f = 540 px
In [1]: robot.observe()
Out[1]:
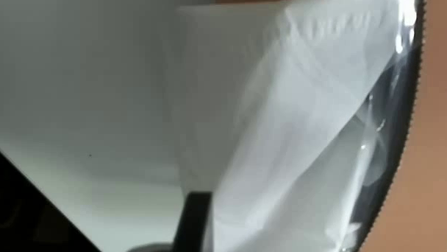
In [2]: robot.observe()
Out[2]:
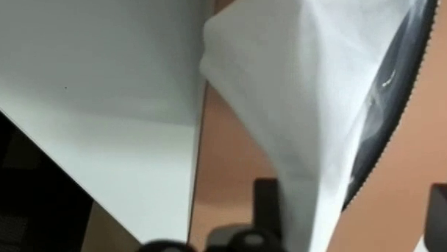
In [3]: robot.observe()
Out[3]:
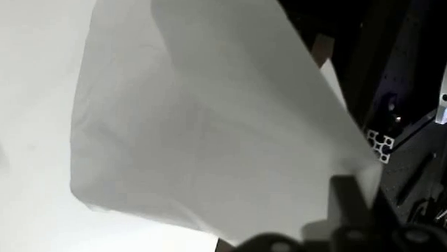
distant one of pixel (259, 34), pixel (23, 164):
Pixel (23, 164).
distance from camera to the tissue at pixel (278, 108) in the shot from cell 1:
17.4 cm.
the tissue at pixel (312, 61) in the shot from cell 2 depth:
15.6 cm.
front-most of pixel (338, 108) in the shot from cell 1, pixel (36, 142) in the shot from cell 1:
Pixel (338, 108) in the shot from cell 1.
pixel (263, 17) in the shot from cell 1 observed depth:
17.3 cm.
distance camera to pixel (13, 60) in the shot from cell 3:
31.1 cm.
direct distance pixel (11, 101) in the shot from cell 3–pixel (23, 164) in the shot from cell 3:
4.2 cm.
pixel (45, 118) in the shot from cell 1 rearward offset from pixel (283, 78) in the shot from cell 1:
18.6 cm.
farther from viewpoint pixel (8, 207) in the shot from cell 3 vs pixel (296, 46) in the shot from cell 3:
Pixel (8, 207) in the shot from cell 3.
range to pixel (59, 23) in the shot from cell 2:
32.8 cm.
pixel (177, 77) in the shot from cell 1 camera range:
19.5 cm.
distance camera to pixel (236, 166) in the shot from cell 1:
17.1 cm.
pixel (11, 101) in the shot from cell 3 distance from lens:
31.8 cm.
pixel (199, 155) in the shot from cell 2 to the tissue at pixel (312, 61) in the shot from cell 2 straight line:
9.1 cm.
